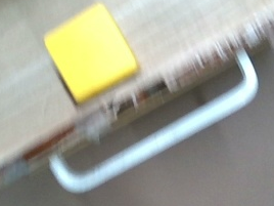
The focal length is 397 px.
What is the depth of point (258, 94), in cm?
43.3
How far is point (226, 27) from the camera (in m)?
0.312
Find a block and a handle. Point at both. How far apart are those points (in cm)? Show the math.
Block: at (91, 50), depth ≈ 27.3 cm
Handle: at (167, 141), depth ≈ 28.9 cm
Difference across the image ≈ 8.2 cm
Depth difference = 28.9 - 27.3 = 1.6 cm
Straight-line distance = √(difference across the image² + depth difference²) = √(8.2² + 1.6²) = 8.4 cm
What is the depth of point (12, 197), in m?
0.449
